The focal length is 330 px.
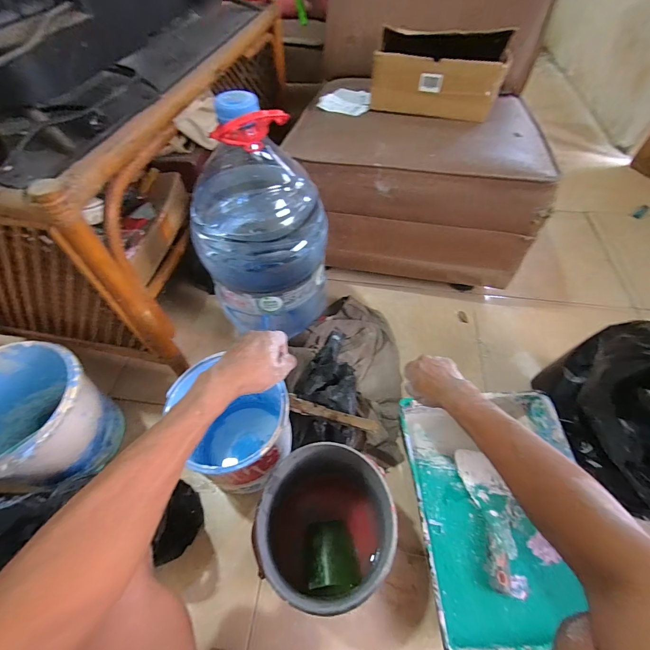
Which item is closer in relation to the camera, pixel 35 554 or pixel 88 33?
pixel 35 554

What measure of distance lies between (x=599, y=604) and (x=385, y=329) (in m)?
0.579

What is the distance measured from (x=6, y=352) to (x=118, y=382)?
218 mm

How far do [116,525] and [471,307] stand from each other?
31.74 inches

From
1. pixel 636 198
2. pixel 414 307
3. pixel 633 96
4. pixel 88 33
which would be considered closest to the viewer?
pixel 88 33

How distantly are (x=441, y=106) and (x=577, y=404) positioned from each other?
638mm

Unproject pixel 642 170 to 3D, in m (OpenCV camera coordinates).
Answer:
(0.991, -0.483, 1.024)

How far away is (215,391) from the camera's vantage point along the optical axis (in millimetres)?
323

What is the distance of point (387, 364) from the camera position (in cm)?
74.0

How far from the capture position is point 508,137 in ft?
2.138

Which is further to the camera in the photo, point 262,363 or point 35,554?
point 262,363

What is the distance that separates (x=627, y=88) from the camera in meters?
1.138

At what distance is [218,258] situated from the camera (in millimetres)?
566

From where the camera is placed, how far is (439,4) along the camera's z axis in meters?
0.784

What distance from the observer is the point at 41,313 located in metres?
0.550

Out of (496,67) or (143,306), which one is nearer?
(143,306)

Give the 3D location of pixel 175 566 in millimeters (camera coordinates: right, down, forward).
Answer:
(-236, 381, 518)

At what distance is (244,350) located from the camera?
372 mm

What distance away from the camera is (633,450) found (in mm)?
461

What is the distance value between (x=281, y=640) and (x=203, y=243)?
0.612 m

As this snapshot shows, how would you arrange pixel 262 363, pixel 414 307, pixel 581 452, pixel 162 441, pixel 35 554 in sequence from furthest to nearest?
pixel 414 307, pixel 581 452, pixel 262 363, pixel 162 441, pixel 35 554

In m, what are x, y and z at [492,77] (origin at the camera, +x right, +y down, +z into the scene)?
(0.319, -0.472, 0.624)

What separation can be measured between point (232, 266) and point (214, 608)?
534mm
